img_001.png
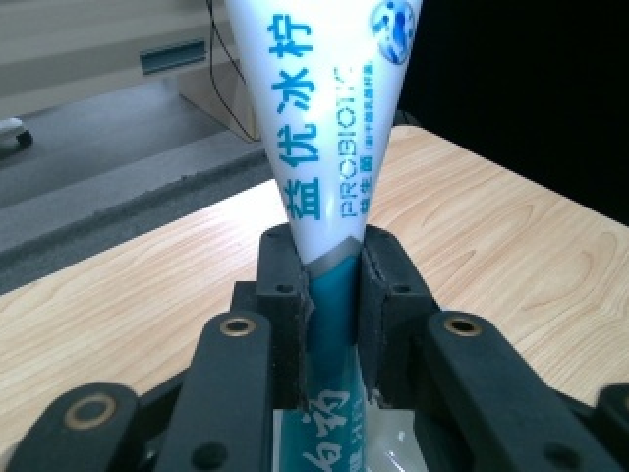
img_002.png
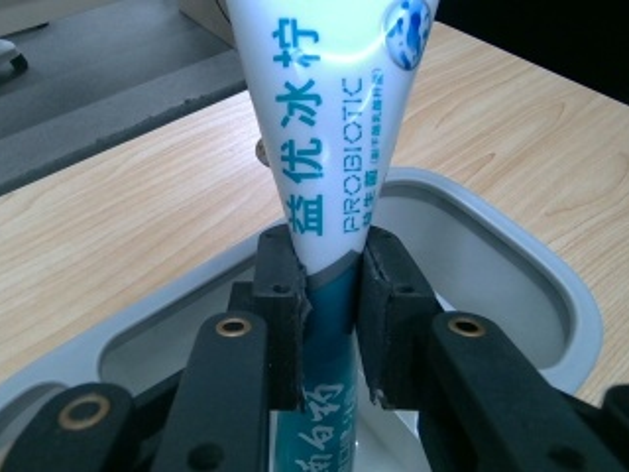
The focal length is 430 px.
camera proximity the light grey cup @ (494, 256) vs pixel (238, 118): the light grey cup @ (494, 256)
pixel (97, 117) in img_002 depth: 50 inches
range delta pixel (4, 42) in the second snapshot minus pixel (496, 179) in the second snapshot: 42 inches
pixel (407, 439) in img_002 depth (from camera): 7 inches
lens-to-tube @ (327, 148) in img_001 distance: 3 inches
